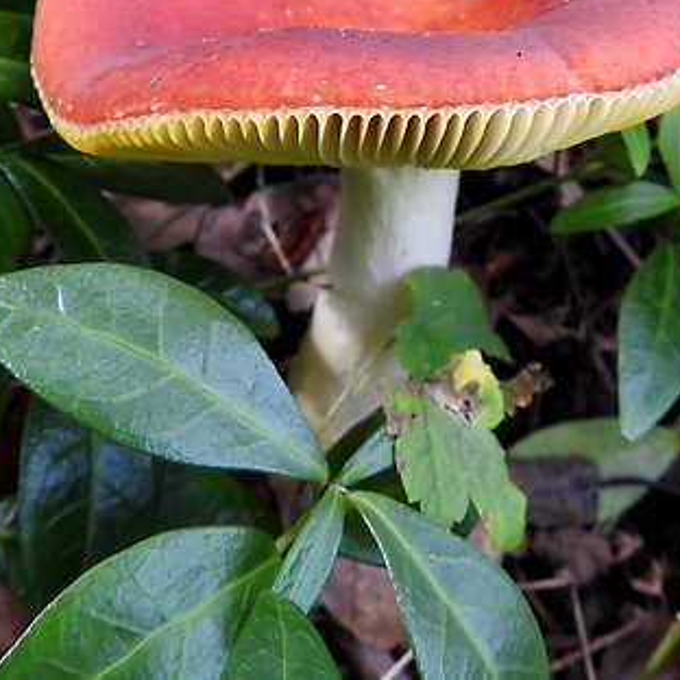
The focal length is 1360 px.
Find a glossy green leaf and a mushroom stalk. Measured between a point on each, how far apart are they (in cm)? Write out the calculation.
Glossy green leaf: pixel (151, 356), depth ≈ 12.6 cm
Mushroom stalk: pixel (369, 288), depth ≈ 17.4 cm
Gap in the image plane ≈ 2.4 cm
Depth gap = 17.4 - 12.6 = 4.8 cm
Straight-line distance = √(gap in the image plane² + depth gap²) = √(2.4² + 4.8²) = 5.4 cm
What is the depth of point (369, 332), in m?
0.17
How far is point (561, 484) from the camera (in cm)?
18.0
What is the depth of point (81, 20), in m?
0.15
